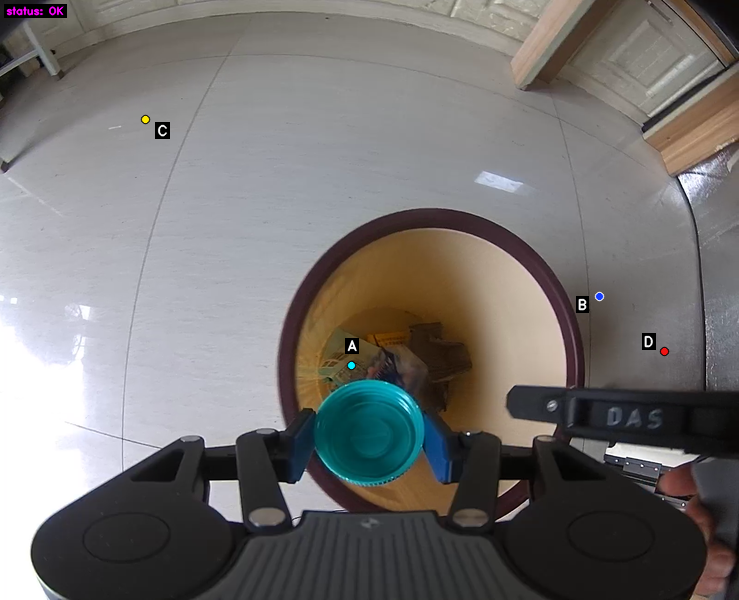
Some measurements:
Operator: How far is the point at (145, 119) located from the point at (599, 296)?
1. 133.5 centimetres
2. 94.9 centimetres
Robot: 2
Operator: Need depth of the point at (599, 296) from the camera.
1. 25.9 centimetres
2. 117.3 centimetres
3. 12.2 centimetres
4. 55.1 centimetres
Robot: 4
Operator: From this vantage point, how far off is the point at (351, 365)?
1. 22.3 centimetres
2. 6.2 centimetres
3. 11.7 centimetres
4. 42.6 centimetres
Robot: 4
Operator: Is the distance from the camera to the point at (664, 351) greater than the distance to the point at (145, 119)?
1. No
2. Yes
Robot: 2
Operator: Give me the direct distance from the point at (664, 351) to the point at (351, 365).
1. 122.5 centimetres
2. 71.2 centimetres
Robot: 2
